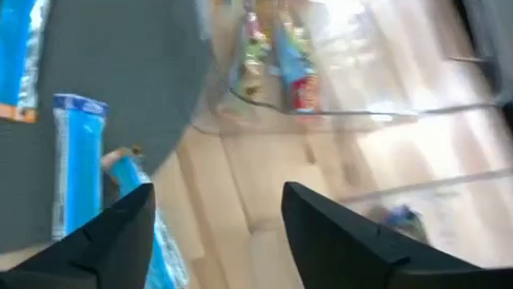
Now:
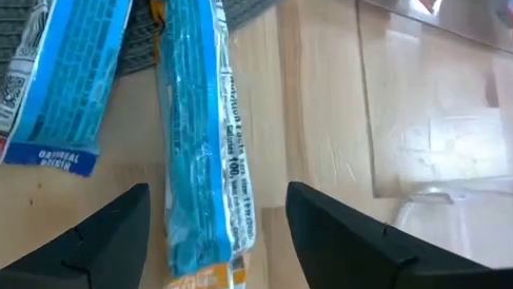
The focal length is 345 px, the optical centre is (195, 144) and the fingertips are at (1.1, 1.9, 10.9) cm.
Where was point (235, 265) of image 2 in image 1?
out of view
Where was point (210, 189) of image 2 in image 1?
[158, 263]
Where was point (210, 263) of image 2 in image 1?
out of view
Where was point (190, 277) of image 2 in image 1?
out of view
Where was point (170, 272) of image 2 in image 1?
out of view
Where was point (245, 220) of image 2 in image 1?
[180, 271]
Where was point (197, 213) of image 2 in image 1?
[154, 278]
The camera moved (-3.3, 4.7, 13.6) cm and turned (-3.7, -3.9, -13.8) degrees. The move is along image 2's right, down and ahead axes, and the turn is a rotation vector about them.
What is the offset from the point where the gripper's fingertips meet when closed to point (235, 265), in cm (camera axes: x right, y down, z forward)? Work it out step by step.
Same point in image 1: out of view, so can't triangulate
Depth ~ 12.6 cm
Right of the camera = (x - centre x) * depth / focal length = (235 - 195) * 12.6 / 345 = 1.5 cm
Down from the camera = (y - centre y) * depth / focal length = (265 - 144) * 12.6 / 345 = 4.4 cm
From the fingertips = (right, down, depth) - fingertips = (1.5, 4.4, 12.6) - (1.1, 1.9, 10.9) = (0.4, 2.5, 1.7) cm
Would the fingertips close on that exact spot? no
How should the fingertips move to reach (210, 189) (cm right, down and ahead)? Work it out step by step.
Same point in image 1: (158, 263)
Lens distortion: small
Corrected for the turn = (158, 263) rotated by (3.7, 3.9, 13.8) degrees = (158, 229)
Parallax in x = 158 - 210 = -52 px
Pixels from centre = 158 - 195 = -37 px
Depth = (focal length * move right - pixels from centre * move ahead) / parallax = (345 * (-3.3) - (-37) * 13.6) / (-52) = (-1138.5 - (-503.2)) / (-52) = -635.3 / (-52) = 12.2 cm
Right of the camera = (x - centre x) * depth / focal length = (210 - 195) * 12.2 / 345 = 0.5 cm
Down from the camera = (y - centre y) * depth / focal length = (189 - 144) * 12.2 / 345 = 1.6 cm
From the fingertips = (right, down, depth) - fingertips = (0.5, 1.6, 12.2) - (1.1, 1.9, 10.9) = (-0.6, -0.3, 1.3) cm
Would the fingertips close on that exact spot? maybe
